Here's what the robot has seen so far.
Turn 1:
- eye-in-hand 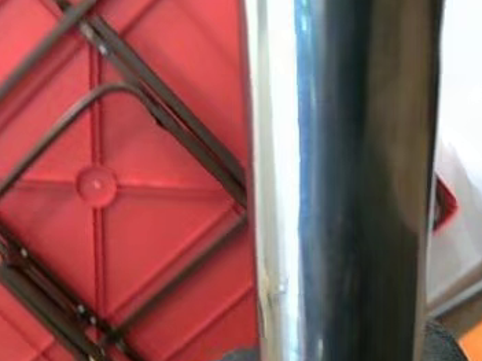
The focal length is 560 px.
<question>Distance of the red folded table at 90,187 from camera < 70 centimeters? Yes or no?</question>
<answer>no</answer>
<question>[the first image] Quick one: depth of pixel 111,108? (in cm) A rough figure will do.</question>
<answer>In camera coordinates, pixel 111,108 has a depth of 90 centimeters.</answer>
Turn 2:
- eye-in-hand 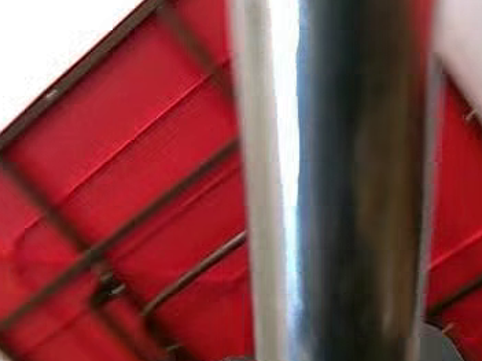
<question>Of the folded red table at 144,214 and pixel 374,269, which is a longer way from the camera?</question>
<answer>Of the folded red table at 144,214 and pixel 374,269, the one with the larger depth is the folded red table at 144,214.</answer>
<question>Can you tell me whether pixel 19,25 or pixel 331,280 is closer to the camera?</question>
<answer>Between pixel 19,25 and pixel 331,280, the one closer to the camera is pixel 331,280.</answer>
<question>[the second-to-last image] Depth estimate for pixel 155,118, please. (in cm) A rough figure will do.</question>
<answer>The estimated depth of pixel 155,118 from the camera is 87 centimeters.</answer>
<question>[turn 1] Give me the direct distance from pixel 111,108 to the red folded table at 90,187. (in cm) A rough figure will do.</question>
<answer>Going straight from pixel 111,108 to the red folded table at 90,187 covers 14 centimeters.</answer>
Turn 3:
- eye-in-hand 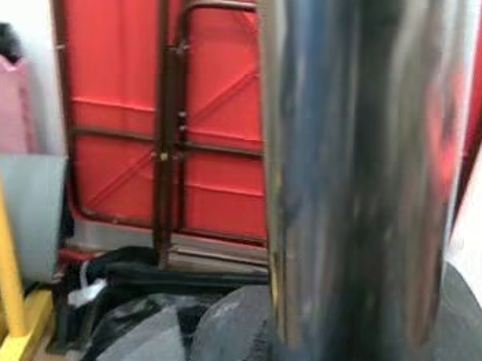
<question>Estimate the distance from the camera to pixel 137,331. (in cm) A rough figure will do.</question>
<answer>From the look of it, pixel 137,331 is 84 centimeters from the camera.</answer>
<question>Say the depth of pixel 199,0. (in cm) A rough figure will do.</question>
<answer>In camera coordinates, pixel 199,0 has a depth of 100 centimeters.</answer>
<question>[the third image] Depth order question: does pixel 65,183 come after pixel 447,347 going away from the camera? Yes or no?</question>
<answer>yes</answer>
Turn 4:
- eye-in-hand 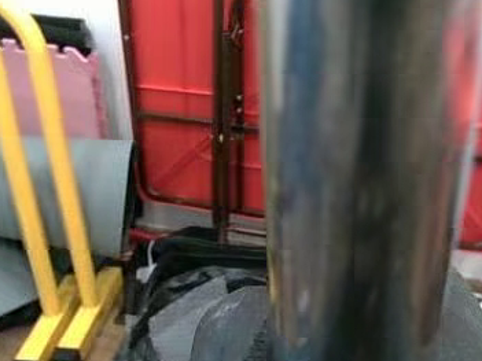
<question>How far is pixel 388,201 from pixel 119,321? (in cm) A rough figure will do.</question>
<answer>The direct distance between pixel 388,201 and pixel 119,321 works out to 131 centimeters.</answer>
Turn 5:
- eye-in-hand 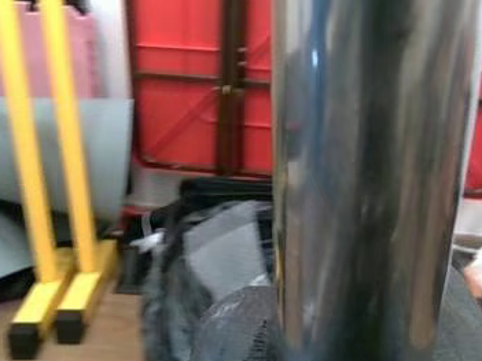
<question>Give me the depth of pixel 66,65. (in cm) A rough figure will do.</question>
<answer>Pixel 66,65 is at a depth of 102 centimeters.</answer>
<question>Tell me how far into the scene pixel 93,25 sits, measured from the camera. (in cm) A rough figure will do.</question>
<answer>Looking through the camera, pixel 93,25 is about 128 centimeters away.</answer>
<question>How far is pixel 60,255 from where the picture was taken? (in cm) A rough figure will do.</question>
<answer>Measured from the camera, pixel 60,255 is 124 centimeters away.</answer>
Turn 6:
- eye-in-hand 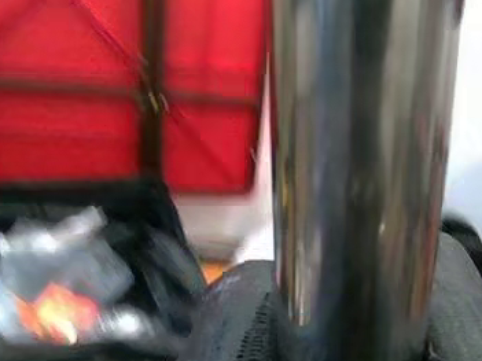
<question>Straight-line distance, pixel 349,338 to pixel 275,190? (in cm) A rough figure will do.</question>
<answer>The 3D distance between pixel 349,338 and pixel 275,190 comes to 2 centimeters.</answer>
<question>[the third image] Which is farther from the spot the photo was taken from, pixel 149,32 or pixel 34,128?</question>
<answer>Of pixel 149,32 and pixel 34,128, the camera is farther from pixel 34,128.</answer>
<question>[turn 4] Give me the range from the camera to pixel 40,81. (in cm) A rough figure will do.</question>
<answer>The range from the camera to pixel 40,81 is 101 centimeters.</answer>
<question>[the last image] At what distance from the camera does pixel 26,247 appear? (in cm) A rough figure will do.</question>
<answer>Pixel 26,247 has a depth from the camera of 84 centimeters.</answer>
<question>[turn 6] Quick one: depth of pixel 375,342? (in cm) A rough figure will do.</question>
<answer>From the look of it, pixel 375,342 is 6 centimeters from the camera.</answer>
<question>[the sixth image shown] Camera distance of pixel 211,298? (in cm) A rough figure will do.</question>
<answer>The camera sees pixel 211,298 at a depth of 8 centimeters.</answer>
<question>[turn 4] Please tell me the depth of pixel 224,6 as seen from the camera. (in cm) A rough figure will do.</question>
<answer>The camera is separated from pixel 224,6 by 107 centimeters.</answer>
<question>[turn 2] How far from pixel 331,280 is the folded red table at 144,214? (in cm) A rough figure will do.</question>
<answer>Taking depth into account, the folded red table at 144,214 and pixel 331,280 are 83 centimeters apart.</answer>
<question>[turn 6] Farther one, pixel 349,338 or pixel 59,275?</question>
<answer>Of the pair pixel 349,338 and pixel 59,275, the one farther out is pixel 59,275.</answer>
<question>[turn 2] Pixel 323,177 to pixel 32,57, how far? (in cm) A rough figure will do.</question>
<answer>In the real scene, pixel 323,177 and pixel 32,57 are separated by 85 centimeters, point to point.</answer>
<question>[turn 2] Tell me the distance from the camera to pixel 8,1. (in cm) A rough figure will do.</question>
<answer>The camera depth at pixel 8,1 is 82 centimeters.</answer>
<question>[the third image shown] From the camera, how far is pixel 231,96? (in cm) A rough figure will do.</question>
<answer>Along the camera's viewing axis, pixel 231,96 is 111 centimeters out.</answer>
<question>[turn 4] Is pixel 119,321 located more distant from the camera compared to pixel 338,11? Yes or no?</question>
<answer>yes</answer>
